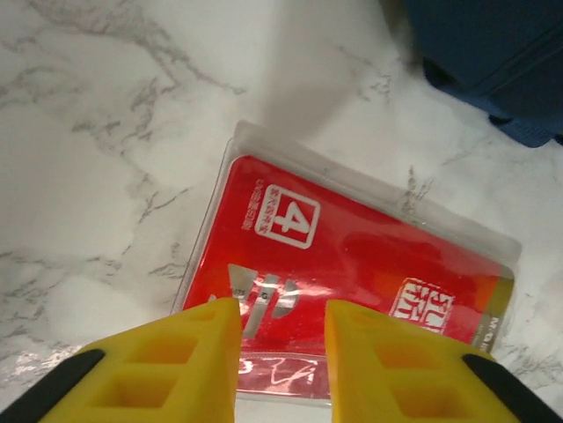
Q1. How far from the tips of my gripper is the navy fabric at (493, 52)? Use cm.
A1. 10.3 cm

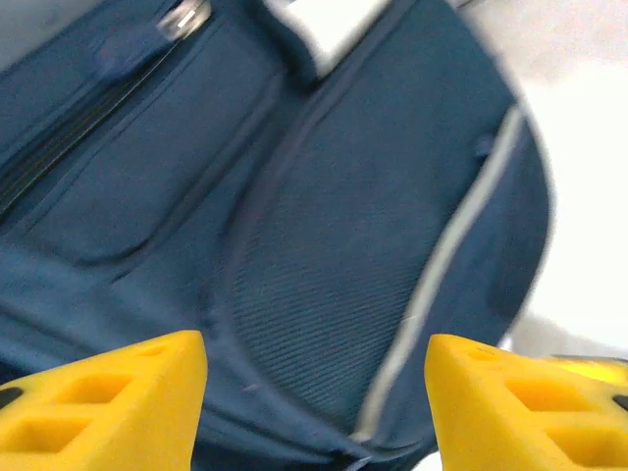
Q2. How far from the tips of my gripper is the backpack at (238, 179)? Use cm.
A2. 7.7 cm

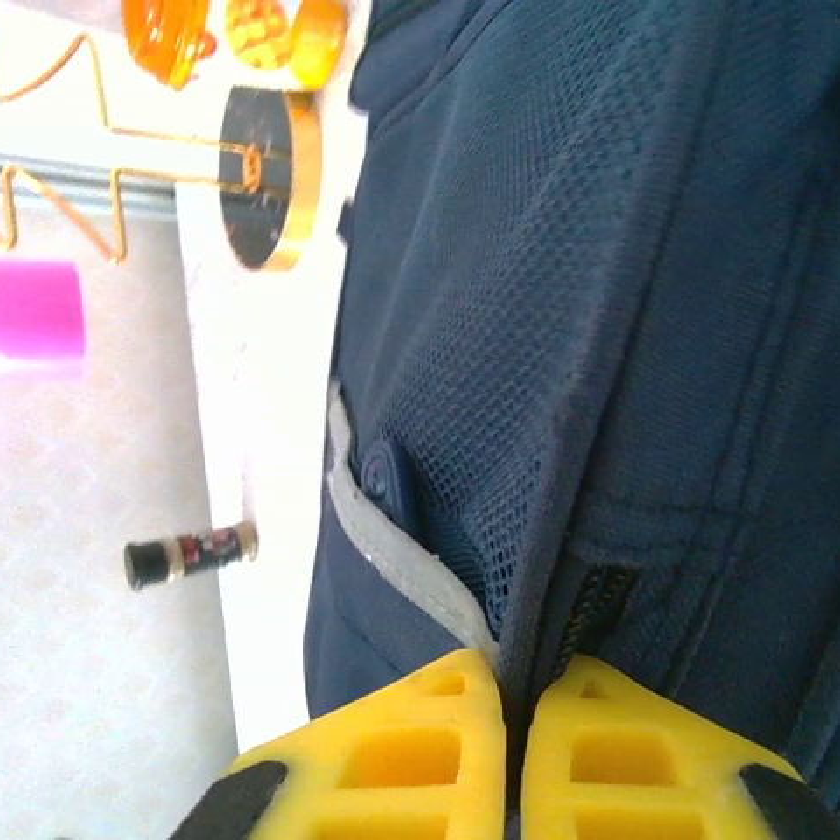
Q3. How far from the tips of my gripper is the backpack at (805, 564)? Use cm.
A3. 4.8 cm

